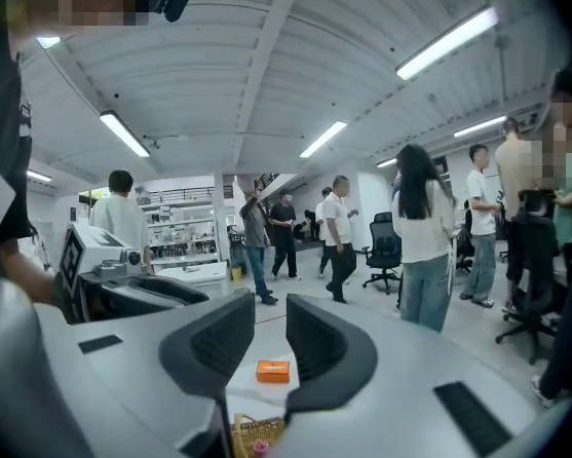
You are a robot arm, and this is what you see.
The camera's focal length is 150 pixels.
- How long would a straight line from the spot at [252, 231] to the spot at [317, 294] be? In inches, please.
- 56.7 inches
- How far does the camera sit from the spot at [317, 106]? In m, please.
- 2.003 metres
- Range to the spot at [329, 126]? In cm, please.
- 201.2 centimetres
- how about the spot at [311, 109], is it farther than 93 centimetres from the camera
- Yes
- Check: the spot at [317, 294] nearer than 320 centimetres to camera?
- Yes
